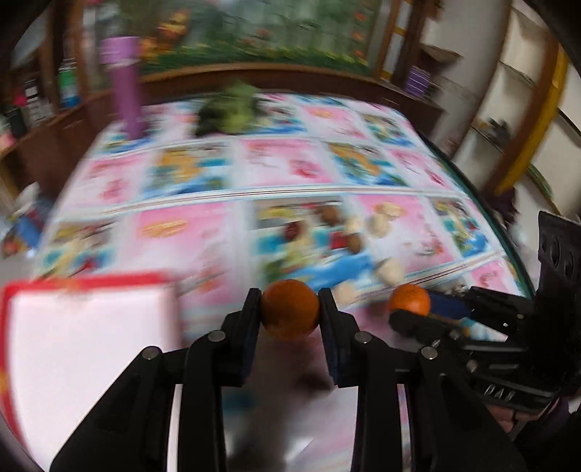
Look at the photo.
Input: Is the surface at (234, 353) nearer the camera than the surface at (268, 413), or is it the reverse?
Output: In the comparison between the surface at (234, 353) and the surface at (268, 413), the closer to the camera is the surface at (234, 353).
Input: Less than 1000 millimeters between the lens and the surface at (159, 104)? Answer yes or no.
Output: Yes
Input: is the camera less than 60 millimeters away from the surface at (254, 294)
Answer yes or no.
Output: No
Input: How far apart, point to point, are the surface at (251, 181) and the surface at (234, 353) in millimeters? A rough figure will do.
Output: Between the surface at (251, 181) and the surface at (234, 353), the distance is 244 millimeters.
Input: Which has the larger depth value, the surface at (251, 181) or the surface at (206, 87)?
Output: Between the surface at (251, 181) and the surface at (206, 87), the greater distance from the camera belongs to the surface at (206, 87).
Input: please estimate depth for the surface at (204, 105)
Give it in millimeters. A rough figure will do.
Output: The z-distance from the camera to the surface at (204, 105) is 278 millimeters.
